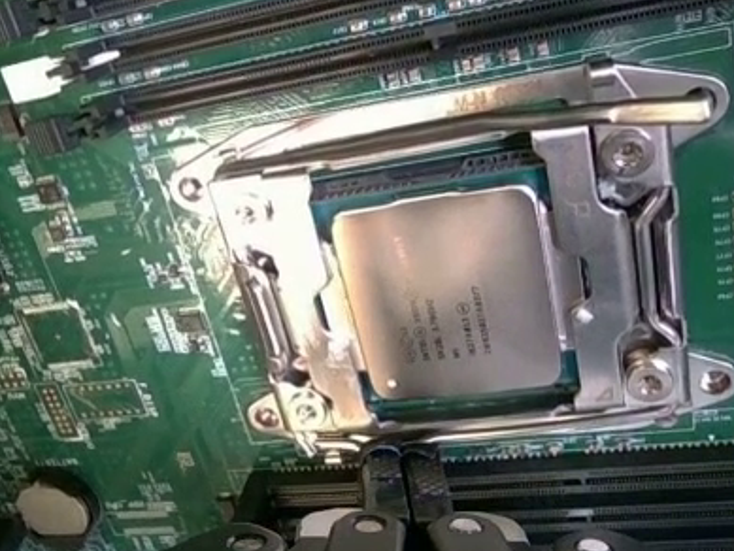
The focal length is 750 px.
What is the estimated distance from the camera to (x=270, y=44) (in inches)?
5.16

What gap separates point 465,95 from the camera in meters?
0.130

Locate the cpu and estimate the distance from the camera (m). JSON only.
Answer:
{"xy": [457, 295], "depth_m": 0.141}

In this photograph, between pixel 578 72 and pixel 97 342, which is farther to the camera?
pixel 97 342

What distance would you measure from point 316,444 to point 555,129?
0.088 metres

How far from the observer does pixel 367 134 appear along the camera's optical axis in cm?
13.6

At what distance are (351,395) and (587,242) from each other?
58 millimetres

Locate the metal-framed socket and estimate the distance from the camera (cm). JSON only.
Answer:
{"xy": [614, 204], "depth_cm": 13.2}

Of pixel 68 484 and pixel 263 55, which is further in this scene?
pixel 68 484

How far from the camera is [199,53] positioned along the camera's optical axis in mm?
133

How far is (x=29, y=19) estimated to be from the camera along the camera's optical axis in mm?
122

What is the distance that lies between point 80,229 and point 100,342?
29 millimetres

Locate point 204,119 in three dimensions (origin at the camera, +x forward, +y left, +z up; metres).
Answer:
(0.141, 0.031, 0.030)

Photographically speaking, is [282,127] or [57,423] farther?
[57,423]

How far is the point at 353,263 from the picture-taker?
0.468ft

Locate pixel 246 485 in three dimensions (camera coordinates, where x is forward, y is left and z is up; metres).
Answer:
(0.178, 0.029, -0.050)

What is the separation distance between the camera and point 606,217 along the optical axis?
13.1 cm

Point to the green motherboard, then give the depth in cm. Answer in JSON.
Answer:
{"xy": [97, 327], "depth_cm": 17.0}

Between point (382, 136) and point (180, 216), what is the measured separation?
4.7 centimetres

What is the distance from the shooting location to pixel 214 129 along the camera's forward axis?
0.142 meters
